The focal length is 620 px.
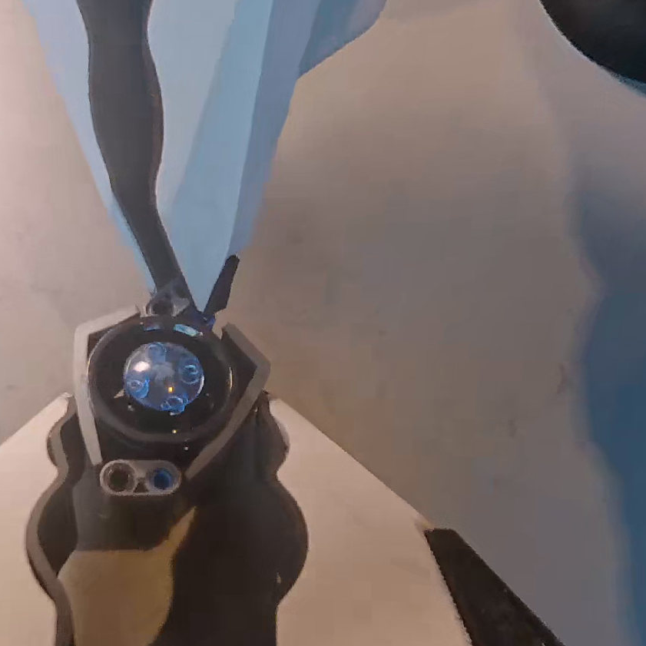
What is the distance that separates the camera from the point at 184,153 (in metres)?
0.114

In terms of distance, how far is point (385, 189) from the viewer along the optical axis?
207 mm

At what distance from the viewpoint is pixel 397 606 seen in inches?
3.14

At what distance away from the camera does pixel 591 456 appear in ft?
0.610

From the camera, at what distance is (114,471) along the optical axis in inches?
4.37
